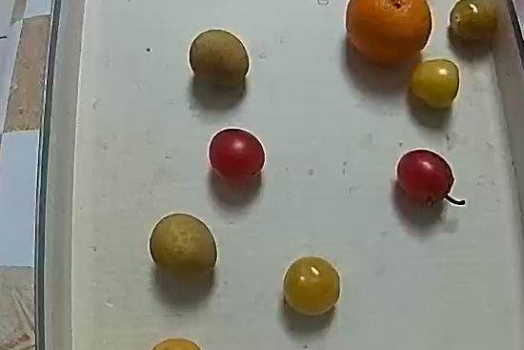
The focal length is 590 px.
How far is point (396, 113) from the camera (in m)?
0.26
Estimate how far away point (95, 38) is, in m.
0.28
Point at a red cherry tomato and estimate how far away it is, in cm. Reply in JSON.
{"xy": [236, 155], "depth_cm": 24.0}
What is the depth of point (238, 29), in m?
0.27
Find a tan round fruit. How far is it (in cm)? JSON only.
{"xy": [183, 246], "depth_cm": 22.7}
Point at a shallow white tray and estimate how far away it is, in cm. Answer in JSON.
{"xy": [448, 319], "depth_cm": 23.7}
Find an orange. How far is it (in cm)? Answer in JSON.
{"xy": [384, 13], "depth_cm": 23.3}
